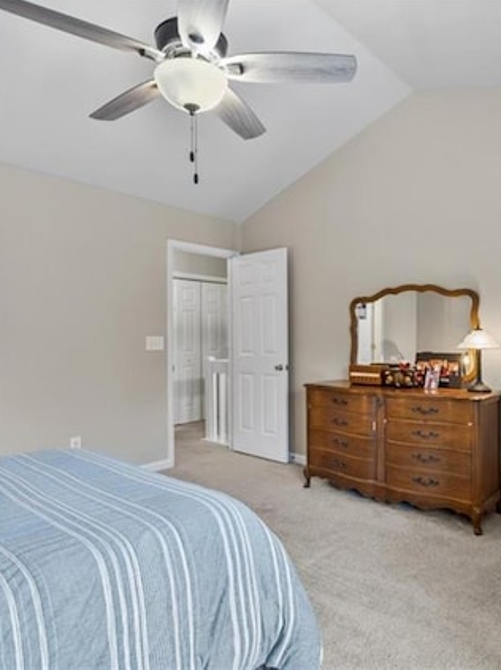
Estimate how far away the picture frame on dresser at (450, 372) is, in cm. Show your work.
Edge pixels: (415, 362), (473, 362)
Actual size ≈ 41.9 cm
Size in the image = 473 - 415 = 58 px
Focal length ≈ 470 px
Distance from the camera = focal length · actual size / size in the image = 470 · 41.9 / 58 = 339.5 cm
